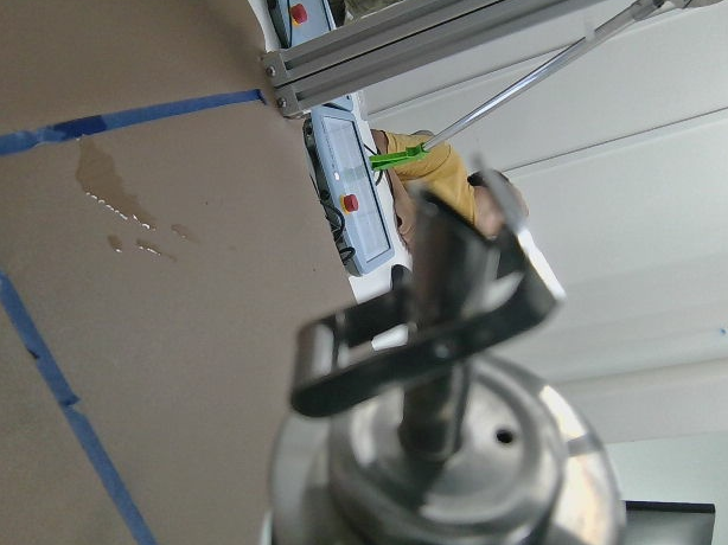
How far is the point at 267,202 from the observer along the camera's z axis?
20.27 inches

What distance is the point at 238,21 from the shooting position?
0.538m

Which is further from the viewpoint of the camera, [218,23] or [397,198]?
[397,198]

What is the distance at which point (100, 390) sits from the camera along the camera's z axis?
293 millimetres

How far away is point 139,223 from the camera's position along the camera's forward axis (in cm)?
34.9

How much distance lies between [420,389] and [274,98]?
0.478 meters

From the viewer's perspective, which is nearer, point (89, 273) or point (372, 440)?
point (372, 440)

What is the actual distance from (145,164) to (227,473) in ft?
0.712

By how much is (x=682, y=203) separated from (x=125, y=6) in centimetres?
244.8

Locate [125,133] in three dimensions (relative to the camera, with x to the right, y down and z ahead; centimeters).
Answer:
(-15.6, -9.1, 35.6)

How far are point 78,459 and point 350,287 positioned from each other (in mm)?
415

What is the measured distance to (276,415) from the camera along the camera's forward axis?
1.476 feet

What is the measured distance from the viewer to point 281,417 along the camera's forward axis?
45.5cm

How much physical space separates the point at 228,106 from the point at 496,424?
0.409m

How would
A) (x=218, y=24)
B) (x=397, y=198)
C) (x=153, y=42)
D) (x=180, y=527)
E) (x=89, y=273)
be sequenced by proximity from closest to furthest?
1. (x=89, y=273)
2. (x=180, y=527)
3. (x=153, y=42)
4. (x=218, y=24)
5. (x=397, y=198)

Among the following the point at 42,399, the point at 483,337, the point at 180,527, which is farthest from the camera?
the point at 180,527

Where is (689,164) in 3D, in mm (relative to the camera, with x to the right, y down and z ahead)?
(1334, -445, 2248)

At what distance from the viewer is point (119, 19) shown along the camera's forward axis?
0.375 metres

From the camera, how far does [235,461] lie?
1.270ft

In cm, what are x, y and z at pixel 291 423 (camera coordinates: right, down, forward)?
(-2.4, 4.9, 17.9)

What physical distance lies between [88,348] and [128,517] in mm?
92

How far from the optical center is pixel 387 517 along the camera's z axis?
0.482ft

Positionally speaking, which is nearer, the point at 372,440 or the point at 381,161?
the point at 372,440
